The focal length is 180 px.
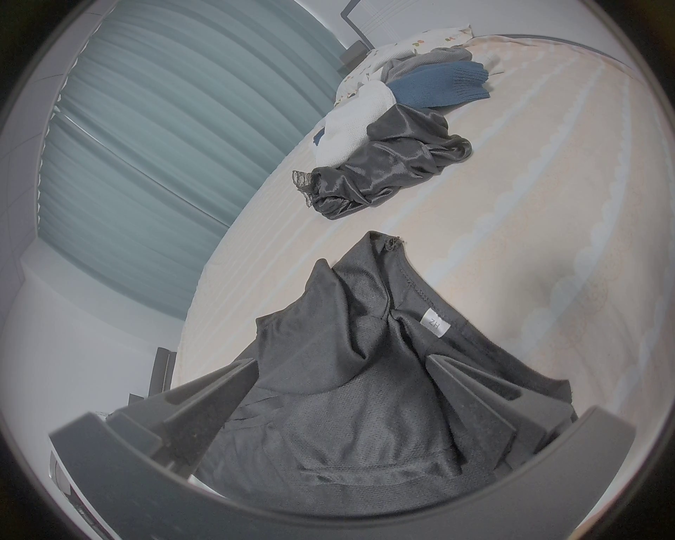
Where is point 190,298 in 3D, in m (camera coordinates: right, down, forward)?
(-1.744, 0.333, 1.797)

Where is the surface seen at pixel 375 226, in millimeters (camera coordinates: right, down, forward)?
(43, -49, 198)

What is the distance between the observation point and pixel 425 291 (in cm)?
12.7

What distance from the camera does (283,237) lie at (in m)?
0.36

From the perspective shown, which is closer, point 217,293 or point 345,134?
point 345,134

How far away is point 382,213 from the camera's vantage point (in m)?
0.20

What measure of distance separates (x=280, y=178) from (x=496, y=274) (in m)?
0.81

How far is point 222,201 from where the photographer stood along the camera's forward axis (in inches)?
51.15

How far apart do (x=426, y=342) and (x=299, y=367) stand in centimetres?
11.0

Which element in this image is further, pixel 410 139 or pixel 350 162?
pixel 350 162

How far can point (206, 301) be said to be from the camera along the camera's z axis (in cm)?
65.4

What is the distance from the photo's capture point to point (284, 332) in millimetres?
197

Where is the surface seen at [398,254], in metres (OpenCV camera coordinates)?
(0.055, -0.015, 0.156)

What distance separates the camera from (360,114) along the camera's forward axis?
205 millimetres

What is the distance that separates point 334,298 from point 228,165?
1.52 meters

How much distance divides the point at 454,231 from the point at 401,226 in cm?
5.4

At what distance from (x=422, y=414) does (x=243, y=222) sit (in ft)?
3.20

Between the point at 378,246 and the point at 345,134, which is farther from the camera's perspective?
the point at 345,134

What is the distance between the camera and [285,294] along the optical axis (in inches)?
10.27

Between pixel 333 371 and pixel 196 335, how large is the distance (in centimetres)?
72.5

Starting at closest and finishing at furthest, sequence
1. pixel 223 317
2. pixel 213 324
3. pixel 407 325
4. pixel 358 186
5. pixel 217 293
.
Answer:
pixel 407 325, pixel 358 186, pixel 223 317, pixel 213 324, pixel 217 293

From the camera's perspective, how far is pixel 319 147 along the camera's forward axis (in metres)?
0.26

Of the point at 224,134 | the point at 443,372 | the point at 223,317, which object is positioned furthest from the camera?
the point at 224,134
